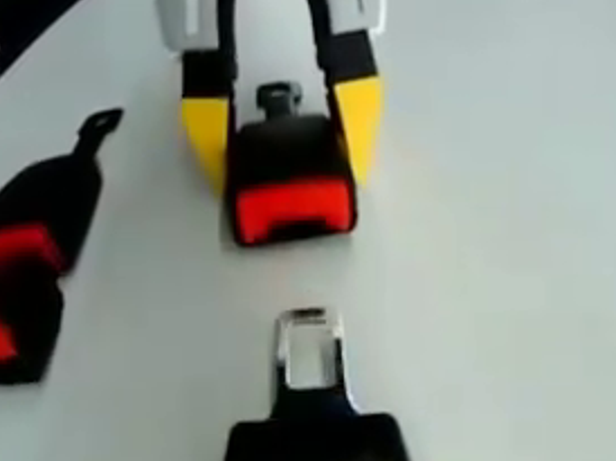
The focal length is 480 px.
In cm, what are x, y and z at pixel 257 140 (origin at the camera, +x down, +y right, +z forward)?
(-3.9, -2.2, 20.2)

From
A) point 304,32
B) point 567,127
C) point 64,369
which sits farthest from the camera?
point 304,32

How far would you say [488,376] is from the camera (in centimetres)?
14.5

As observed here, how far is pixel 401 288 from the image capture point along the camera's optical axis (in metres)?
0.176

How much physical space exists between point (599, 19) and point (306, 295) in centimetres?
53.9

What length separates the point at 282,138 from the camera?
20.2 cm

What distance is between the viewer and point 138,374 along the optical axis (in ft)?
0.507

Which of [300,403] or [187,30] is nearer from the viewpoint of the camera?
[300,403]

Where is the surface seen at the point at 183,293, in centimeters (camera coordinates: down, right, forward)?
(2.4, -4.9, 18.1)

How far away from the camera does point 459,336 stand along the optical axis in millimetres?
158

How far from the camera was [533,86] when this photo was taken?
0.303 metres

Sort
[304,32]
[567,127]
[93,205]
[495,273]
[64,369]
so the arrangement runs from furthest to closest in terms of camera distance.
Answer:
[304,32]
[567,127]
[93,205]
[495,273]
[64,369]

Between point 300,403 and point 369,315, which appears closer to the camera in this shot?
point 300,403

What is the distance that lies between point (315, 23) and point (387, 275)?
0.369 ft

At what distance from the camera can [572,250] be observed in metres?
0.185

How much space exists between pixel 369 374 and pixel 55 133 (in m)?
0.273

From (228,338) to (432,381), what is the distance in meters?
0.073

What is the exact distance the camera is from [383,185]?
22.2cm

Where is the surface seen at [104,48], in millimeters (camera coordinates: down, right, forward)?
(-189, -203, 426)

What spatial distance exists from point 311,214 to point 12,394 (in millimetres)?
137

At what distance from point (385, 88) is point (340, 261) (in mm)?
156

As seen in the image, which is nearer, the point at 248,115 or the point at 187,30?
the point at 187,30

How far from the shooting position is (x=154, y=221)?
21.5cm
